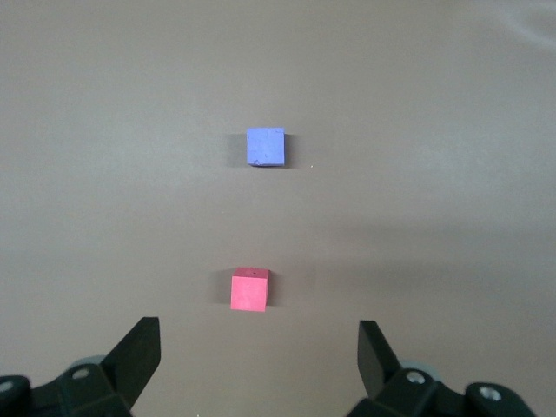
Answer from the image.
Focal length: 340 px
What's the length of the vector from point (271, 150) to point (112, 102)? [cm] Leave out the unit. Answer: 31.1
What's the z-distance of point (297, 182) from the camera? [cm] Leave out the unit. Answer: 61.5
Between point (82, 273) and point (297, 182), what's the distance? [cm] Leave out the unit. Answer: 44.1
What distance separates point (274, 249) from the camera? [cm] Leave out the unit. Answer: 62.7
Find the distance between point (112, 102) and the camera. [cm] Leave out the unit. Answer: 60.6
Work out how far point (271, 150) is from the camera's viewpoint. [cm] Leave out the unit. Answer: 55.2
